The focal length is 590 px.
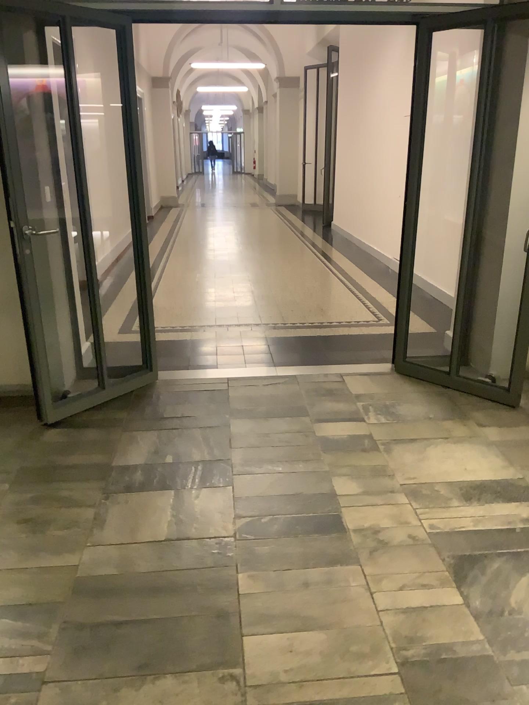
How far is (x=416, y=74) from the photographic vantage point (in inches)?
132

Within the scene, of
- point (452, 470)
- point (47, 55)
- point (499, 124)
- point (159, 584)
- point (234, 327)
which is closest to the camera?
point (159, 584)

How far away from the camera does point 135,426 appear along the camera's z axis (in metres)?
3.19

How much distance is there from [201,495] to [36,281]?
58.2 inches

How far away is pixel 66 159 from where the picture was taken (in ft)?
11.5

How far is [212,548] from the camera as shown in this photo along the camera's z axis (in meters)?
2.26

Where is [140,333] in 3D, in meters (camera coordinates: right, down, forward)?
(-0.76, -0.07, 3.64)

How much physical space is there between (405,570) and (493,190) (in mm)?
2479

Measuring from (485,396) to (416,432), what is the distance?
2.28ft

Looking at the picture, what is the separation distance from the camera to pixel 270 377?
3854 millimetres

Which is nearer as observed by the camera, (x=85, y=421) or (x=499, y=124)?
(x=85, y=421)

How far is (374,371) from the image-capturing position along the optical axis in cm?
394

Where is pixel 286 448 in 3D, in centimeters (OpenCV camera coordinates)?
(12, 53, 297)

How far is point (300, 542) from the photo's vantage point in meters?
2.29

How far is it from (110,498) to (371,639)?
4.18ft

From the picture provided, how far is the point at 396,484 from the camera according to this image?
2660 millimetres

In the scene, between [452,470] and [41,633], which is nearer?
[41,633]

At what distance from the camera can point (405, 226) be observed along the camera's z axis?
370cm

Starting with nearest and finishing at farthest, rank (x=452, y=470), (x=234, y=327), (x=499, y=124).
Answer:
(x=452, y=470)
(x=499, y=124)
(x=234, y=327)

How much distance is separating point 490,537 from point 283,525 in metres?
0.81

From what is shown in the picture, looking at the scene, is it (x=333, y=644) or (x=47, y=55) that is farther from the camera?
(x=47, y=55)

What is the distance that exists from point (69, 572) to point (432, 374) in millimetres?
2496

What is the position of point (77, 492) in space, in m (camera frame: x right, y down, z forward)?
(-0.83, 0.66, 2.61)
